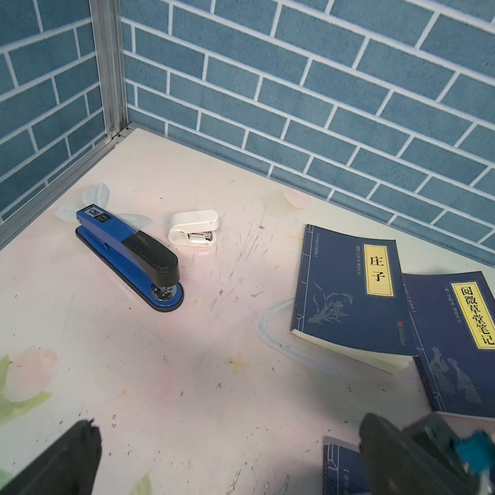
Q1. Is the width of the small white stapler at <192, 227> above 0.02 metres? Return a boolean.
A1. true

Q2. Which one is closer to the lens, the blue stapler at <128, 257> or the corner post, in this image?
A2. the blue stapler

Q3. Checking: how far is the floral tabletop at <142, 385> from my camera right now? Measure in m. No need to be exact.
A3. 0.26 metres

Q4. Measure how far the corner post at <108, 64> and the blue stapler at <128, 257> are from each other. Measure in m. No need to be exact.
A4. 0.35 metres

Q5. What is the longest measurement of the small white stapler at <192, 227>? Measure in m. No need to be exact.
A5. 0.06 metres

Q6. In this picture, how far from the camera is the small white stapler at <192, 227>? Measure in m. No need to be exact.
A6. 0.35 metres

